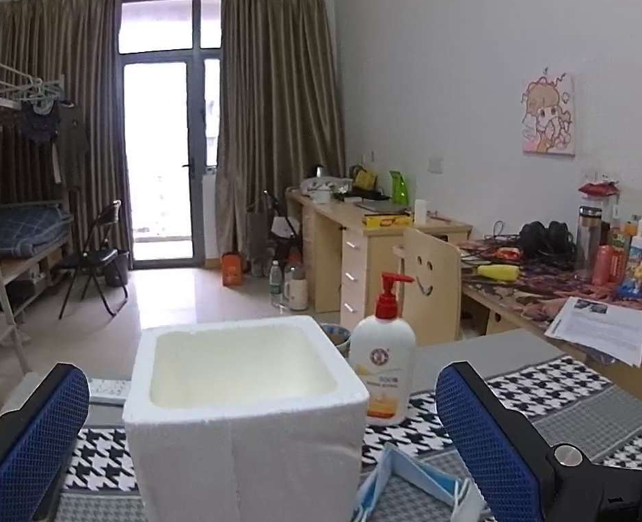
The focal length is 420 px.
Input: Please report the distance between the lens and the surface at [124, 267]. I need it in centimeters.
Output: 316.9 cm
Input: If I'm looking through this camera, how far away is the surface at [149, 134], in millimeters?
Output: 3510 mm
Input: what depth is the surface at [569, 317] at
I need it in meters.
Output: 0.836 m
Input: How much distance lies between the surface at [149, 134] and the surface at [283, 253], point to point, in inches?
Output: 67.2 in
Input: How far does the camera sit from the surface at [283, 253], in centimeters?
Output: 321.4 cm
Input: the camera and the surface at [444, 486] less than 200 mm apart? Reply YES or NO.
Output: NO
